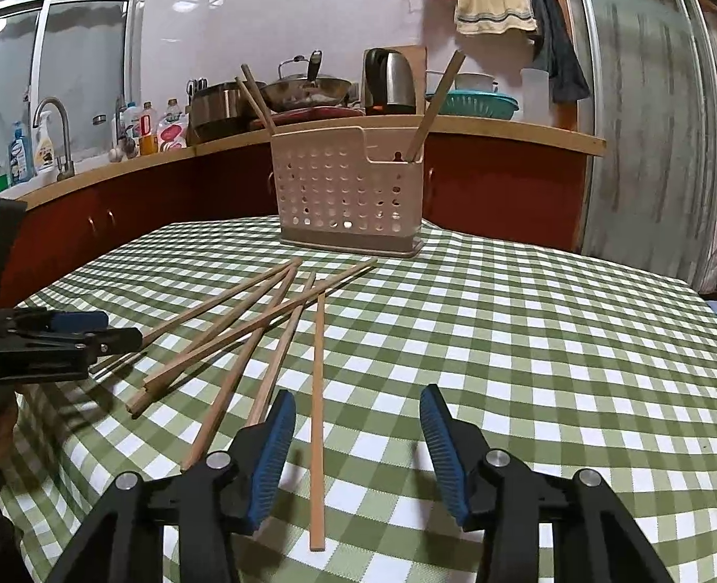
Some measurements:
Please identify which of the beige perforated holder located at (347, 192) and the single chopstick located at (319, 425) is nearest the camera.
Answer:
single chopstick
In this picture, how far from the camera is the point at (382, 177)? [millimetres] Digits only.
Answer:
330
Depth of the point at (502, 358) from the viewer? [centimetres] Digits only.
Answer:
19.5
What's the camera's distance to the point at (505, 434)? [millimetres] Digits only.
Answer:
138
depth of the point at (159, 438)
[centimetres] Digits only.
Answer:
13.8
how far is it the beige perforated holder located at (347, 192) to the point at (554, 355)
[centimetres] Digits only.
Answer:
26.6
